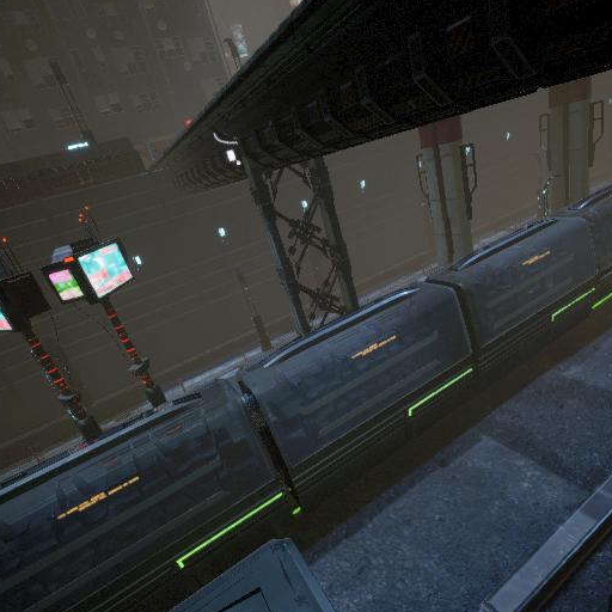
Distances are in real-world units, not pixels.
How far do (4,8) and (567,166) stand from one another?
3897 centimetres

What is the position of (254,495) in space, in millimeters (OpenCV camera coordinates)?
(-1484, 5474, 10768)

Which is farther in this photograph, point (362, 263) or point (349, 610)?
point (362, 263)

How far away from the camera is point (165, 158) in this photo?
69.1 ft

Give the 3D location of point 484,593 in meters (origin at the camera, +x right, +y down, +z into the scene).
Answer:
(4.67, 7.52, 9.24)

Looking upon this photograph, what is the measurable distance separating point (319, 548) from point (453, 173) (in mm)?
16852

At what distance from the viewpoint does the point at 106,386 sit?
25.3m

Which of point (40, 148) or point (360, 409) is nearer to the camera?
point (360, 409)

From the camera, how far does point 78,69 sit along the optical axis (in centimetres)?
3013

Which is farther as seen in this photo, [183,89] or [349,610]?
[183,89]

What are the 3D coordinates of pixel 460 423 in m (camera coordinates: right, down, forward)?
(6.40, 4.87, 15.14)

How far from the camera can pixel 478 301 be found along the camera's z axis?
15617 mm

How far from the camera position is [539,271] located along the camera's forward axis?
1624cm

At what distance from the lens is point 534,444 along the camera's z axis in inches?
516

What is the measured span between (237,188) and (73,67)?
1529cm

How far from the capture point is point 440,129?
1804 cm

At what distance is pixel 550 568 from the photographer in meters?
8.69

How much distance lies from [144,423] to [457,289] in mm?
11151

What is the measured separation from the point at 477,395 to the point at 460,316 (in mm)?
3828

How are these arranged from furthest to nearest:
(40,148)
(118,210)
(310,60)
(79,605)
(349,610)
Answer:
(40,148)
(118,210)
(349,610)
(79,605)
(310,60)

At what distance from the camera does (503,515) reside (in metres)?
11.0

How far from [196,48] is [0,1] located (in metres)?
13.0

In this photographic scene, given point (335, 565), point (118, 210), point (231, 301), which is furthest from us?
point (231, 301)
